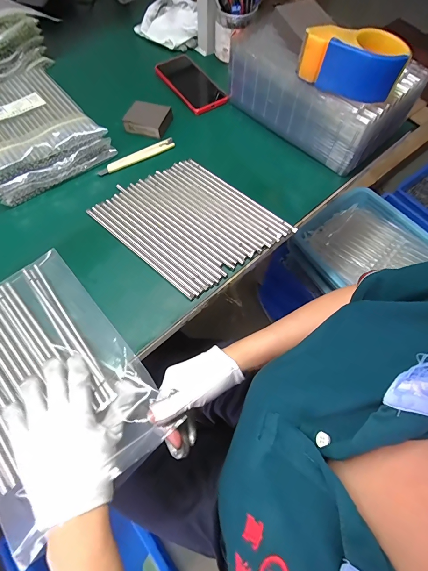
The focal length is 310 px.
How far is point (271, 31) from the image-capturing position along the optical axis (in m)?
0.508

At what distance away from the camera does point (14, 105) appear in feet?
1.611

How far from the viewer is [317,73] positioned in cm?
43.7

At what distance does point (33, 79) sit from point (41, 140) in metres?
0.153

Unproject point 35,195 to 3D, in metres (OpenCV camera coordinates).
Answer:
(-0.282, -0.143, 0.484)

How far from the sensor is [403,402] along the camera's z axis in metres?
0.170

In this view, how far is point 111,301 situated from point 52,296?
0.264 ft

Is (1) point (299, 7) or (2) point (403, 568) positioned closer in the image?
(2) point (403, 568)

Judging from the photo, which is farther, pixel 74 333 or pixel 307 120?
pixel 307 120

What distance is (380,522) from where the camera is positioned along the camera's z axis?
16.9cm

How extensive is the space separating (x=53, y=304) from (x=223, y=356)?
0.770 feet

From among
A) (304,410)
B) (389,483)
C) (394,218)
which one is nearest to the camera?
(389,483)

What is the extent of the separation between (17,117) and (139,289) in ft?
1.146

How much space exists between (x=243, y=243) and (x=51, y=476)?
350mm

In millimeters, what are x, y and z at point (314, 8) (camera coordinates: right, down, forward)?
(157, -434, 479)

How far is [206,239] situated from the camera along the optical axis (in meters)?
0.453

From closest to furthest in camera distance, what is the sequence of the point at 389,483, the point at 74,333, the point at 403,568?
the point at 403,568 → the point at 389,483 → the point at 74,333

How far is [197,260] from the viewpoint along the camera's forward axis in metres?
0.438

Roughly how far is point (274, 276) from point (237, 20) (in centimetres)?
66.2

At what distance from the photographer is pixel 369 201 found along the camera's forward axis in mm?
853

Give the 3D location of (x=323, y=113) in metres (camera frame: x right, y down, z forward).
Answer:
(0.164, -0.259, 0.461)

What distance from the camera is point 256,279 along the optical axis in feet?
3.960

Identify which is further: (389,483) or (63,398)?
(63,398)
